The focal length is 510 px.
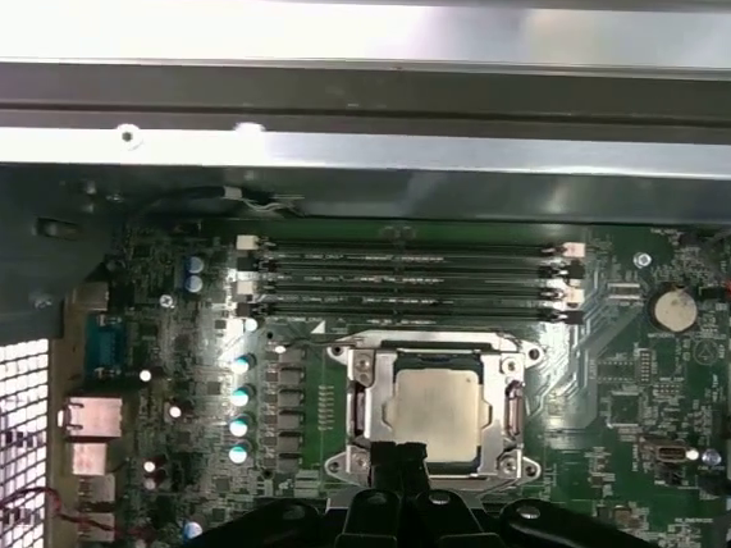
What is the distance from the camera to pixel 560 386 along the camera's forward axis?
24.4 cm

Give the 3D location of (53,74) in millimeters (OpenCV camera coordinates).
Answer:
(-59, -37, 94)

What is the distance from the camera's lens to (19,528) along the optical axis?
19.1 centimetres

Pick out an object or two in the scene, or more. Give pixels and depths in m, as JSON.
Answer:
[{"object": "cpu cover", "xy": [364, 403], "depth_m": 0.238}]

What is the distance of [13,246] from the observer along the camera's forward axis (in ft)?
0.479

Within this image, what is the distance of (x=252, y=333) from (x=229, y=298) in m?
0.020

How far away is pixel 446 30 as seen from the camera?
270mm

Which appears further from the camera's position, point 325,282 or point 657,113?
point 325,282

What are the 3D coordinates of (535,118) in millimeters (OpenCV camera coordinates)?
(32, -29, 95)

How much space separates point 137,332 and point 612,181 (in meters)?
0.217

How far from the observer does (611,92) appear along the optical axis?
0.094 meters

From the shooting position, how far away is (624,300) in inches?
9.62

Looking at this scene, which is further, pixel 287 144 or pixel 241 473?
pixel 241 473

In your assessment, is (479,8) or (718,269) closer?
(718,269)

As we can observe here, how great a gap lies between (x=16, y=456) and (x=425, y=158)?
7.56 inches

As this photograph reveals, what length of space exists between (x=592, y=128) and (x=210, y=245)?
0.619ft

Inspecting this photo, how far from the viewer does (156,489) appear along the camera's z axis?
0.239m

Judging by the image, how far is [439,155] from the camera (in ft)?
0.312
